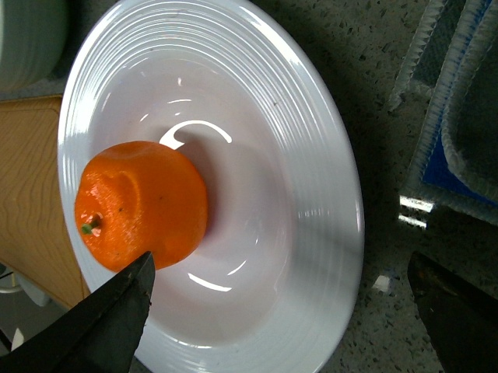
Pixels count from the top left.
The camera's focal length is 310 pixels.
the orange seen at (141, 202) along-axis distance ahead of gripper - 2 inches
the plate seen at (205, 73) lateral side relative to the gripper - left
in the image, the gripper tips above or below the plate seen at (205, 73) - below
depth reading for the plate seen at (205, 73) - 6 inches
